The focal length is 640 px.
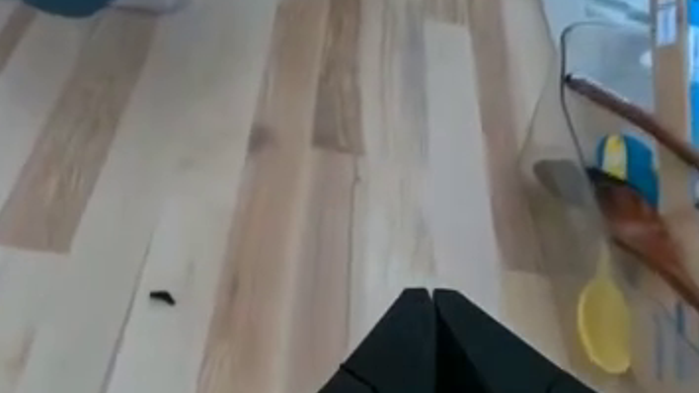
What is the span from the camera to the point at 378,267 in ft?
1.327

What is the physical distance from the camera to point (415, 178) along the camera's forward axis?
18.10 inches

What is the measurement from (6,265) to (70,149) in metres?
0.093

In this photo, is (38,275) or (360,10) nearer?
(38,275)

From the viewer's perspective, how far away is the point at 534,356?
74mm

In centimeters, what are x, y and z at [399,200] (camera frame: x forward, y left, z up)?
(44.5, -3.5, -0.3)

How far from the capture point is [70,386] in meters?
0.325

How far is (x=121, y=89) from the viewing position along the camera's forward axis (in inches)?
18.36

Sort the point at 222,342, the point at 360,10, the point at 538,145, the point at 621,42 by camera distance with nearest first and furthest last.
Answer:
the point at 222,342 < the point at 538,145 < the point at 621,42 < the point at 360,10

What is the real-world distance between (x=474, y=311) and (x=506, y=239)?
1.172 feet

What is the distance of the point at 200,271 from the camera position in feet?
1.253

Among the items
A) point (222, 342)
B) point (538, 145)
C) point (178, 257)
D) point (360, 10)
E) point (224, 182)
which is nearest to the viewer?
point (222, 342)

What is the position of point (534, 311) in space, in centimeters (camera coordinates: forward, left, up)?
(40.3, -11.7, -7.3)

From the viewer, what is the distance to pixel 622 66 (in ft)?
1.693

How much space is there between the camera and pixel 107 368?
335mm

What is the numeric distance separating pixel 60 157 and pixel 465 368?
1.312 ft

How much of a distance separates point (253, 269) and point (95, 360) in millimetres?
100

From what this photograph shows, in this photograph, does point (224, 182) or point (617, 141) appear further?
point (617, 141)

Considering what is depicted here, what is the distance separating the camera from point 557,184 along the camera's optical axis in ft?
1.442

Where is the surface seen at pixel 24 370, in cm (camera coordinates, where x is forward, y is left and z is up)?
(32.7, 16.4, -8.8)

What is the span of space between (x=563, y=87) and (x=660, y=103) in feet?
0.209

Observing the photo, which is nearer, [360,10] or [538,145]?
[538,145]

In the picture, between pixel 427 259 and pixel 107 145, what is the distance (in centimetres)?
22.4
